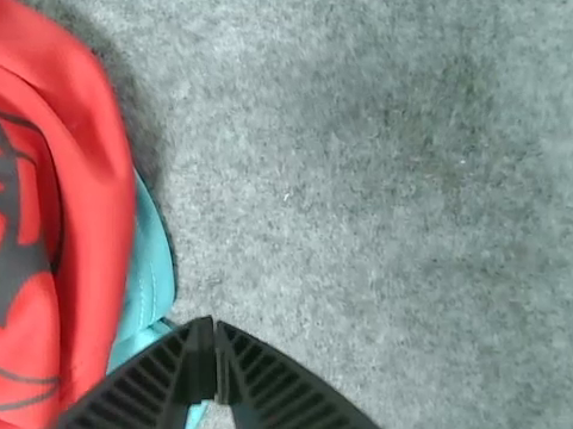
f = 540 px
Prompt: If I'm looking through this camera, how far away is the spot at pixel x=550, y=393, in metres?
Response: 0.238

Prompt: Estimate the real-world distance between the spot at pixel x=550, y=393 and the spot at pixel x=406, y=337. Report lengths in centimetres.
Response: 6.7

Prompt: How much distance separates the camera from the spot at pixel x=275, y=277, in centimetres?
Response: 23.0

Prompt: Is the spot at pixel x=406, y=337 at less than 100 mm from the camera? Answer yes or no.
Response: No

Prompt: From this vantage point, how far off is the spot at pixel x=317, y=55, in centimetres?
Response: 22.4

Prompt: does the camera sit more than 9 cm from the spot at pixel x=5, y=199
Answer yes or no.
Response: Yes

